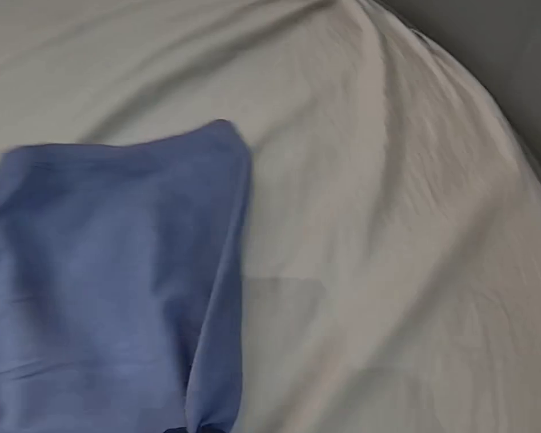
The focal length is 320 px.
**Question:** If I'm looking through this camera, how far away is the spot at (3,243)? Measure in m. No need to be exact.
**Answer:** Somewhere near 0.14 m.

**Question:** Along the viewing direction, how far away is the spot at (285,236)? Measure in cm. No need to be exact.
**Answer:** 18 cm or so.

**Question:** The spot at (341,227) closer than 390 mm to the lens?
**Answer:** yes

